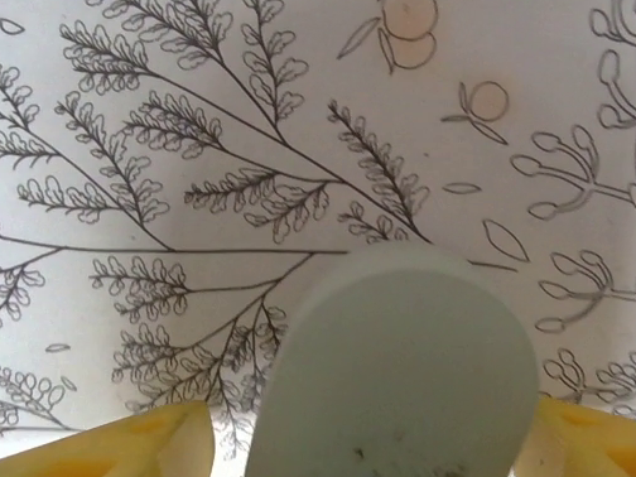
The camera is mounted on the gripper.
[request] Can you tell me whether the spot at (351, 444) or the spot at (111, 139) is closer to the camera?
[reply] spot at (351, 444)
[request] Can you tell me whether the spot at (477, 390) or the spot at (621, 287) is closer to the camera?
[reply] spot at (477, 390)
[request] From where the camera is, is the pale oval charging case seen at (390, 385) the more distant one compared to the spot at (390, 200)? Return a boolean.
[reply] false
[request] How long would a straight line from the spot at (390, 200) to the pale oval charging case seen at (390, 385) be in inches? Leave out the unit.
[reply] 1.4
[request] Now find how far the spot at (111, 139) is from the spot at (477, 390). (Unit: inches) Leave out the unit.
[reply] 3.0
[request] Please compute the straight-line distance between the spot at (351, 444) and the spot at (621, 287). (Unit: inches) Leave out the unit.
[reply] 2.4
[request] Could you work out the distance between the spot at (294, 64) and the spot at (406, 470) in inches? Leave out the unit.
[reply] 2.7
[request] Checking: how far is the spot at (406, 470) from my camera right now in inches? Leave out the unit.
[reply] 2.8
